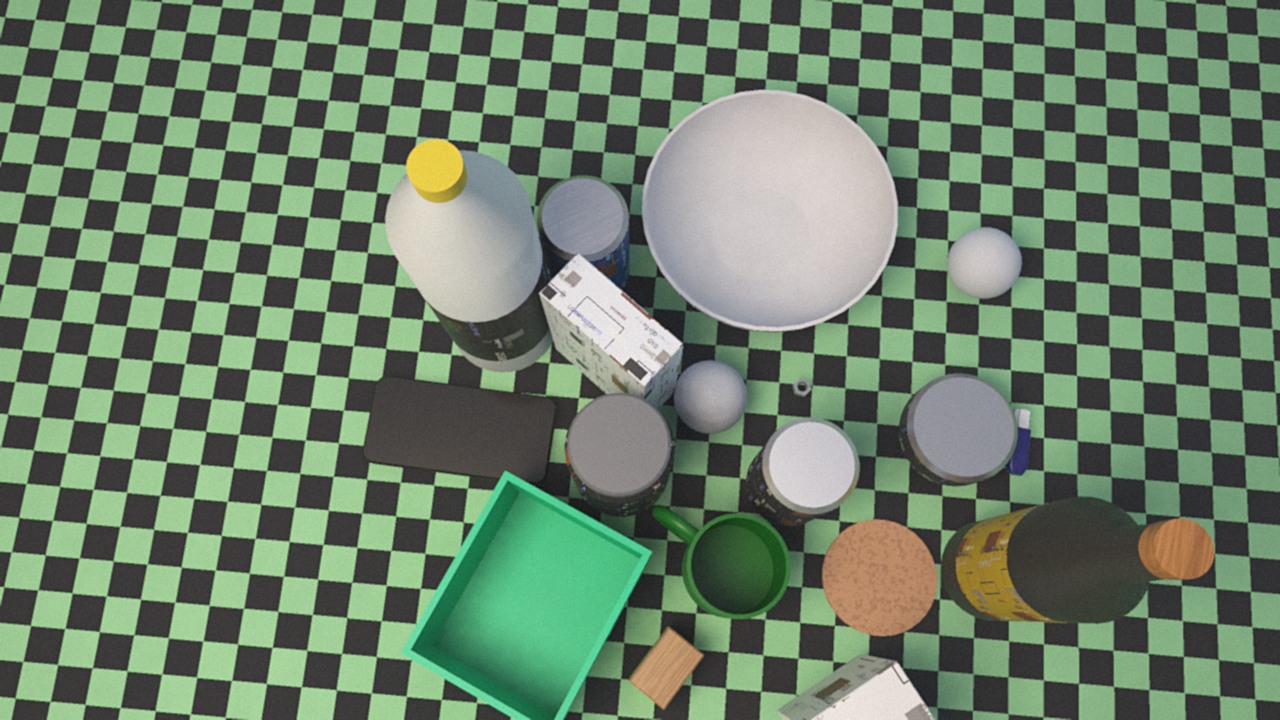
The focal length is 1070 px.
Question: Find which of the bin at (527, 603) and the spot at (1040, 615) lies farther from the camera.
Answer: The bin at (527, 603) is further away.

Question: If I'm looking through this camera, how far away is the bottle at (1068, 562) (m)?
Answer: About 0.617 m from the camera.

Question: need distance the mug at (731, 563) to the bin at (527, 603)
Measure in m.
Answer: About 0.159 m, straight-line.

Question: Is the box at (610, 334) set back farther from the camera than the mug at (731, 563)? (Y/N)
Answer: N.

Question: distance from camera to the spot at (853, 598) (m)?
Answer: It's 0.819 m away.

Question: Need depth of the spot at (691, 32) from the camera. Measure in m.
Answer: Looks like 0.931 m.

